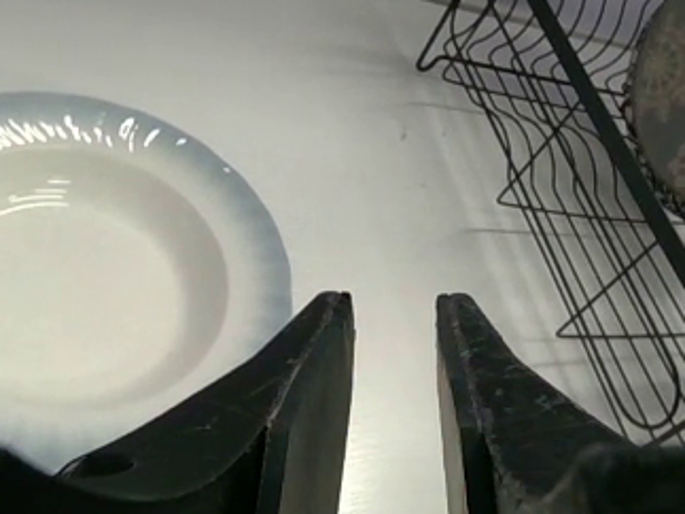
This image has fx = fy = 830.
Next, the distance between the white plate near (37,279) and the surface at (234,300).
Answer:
4.0 inches
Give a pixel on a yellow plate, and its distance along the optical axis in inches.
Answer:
No yellow plate in view
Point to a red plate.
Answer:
Not in this picture
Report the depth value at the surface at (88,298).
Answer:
17.5 inches
